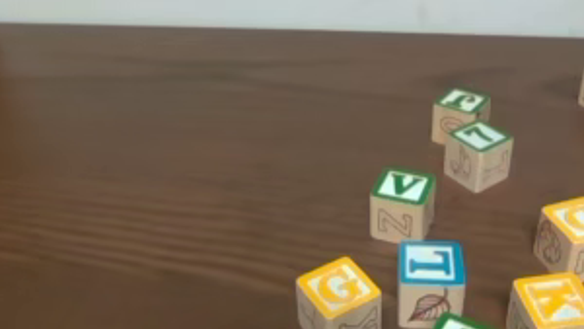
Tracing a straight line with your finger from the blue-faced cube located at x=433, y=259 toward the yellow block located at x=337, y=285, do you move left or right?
left

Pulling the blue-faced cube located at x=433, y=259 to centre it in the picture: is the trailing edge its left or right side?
right

